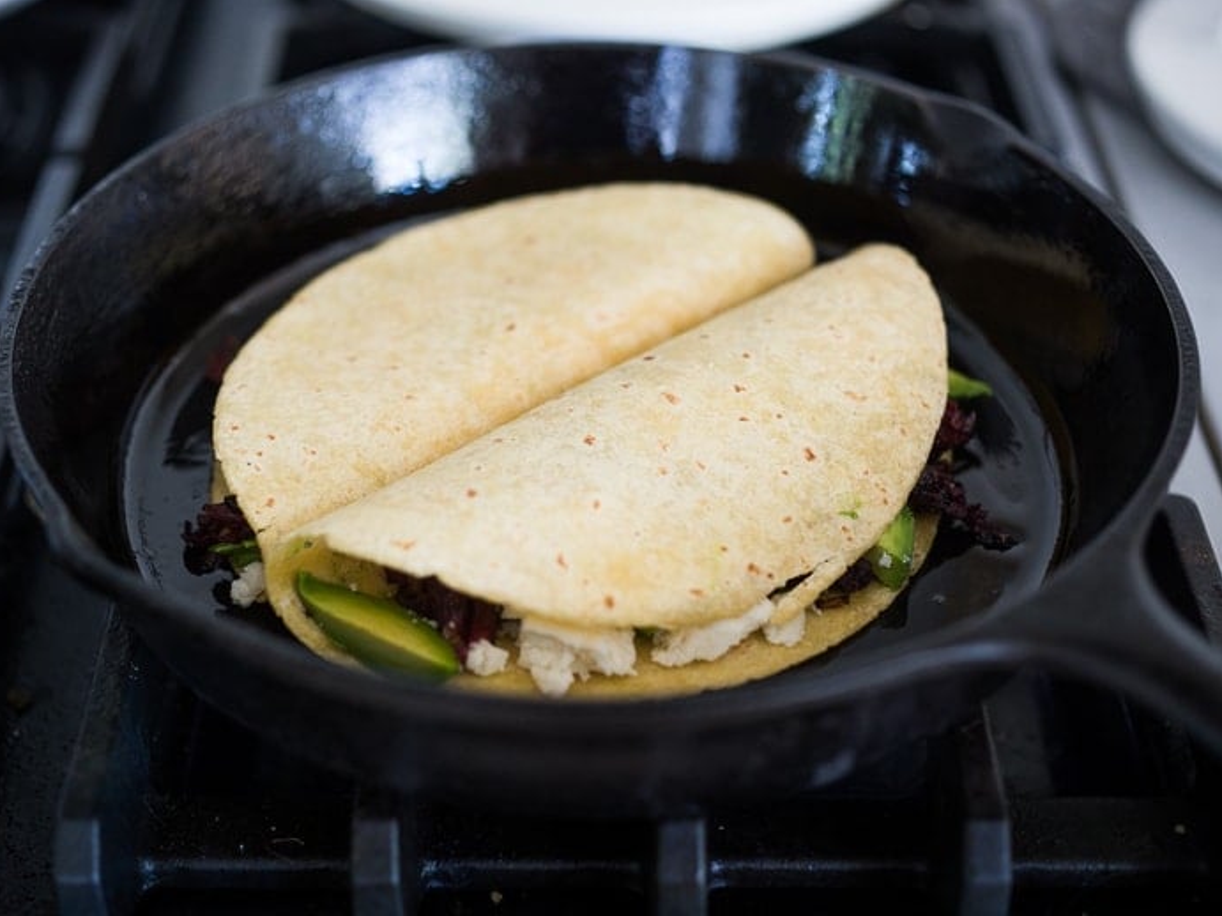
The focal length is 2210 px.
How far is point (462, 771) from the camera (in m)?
0.386
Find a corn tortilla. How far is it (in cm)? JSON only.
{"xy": [478, 331], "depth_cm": 50.8}
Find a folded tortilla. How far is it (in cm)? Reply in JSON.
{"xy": [676, 480], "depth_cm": 45.6}
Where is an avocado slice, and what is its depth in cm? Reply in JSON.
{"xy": [377, 630], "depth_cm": 43.3}
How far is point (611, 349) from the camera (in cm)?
51.4
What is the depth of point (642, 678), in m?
0.437
